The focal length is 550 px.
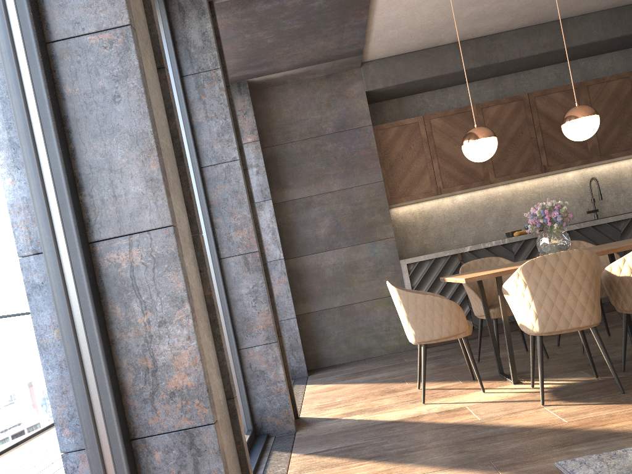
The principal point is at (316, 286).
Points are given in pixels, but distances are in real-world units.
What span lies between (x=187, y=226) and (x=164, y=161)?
0.24 meters

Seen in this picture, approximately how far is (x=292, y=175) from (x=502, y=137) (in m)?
2.27

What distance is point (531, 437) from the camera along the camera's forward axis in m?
2.62

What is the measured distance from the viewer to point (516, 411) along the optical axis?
3.05m

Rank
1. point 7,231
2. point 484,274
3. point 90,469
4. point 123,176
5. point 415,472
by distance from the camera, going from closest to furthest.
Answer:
point 7,231 → point 90,469 → point 123,176 → point 415,472 → point 484,274

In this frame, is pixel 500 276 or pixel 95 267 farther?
pixel 500 276

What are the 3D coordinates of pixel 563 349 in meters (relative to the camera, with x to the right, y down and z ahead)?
(1.98, 0.50, 4.36)

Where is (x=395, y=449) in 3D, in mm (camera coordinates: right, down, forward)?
(417, 849, 2845)

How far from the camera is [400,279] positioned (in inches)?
226

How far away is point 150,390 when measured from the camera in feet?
5.34

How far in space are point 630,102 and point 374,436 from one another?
487 centimetres

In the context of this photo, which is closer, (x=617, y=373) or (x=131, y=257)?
(x=131, y=257)

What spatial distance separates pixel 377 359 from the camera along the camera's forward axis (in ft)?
18.4

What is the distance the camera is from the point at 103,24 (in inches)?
63.0

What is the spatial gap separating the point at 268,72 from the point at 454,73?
6.40ft

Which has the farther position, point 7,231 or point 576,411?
point 576,411

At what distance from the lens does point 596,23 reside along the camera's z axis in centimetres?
561

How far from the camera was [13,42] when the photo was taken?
1.50 m

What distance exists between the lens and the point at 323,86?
571 centimetres

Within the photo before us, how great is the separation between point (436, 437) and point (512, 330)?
10.2 ft

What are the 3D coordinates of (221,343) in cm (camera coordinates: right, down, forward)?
(-34, 20, 195)

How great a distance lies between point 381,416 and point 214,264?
1.45 meters

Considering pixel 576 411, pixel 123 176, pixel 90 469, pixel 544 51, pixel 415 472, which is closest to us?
pixel 90 469
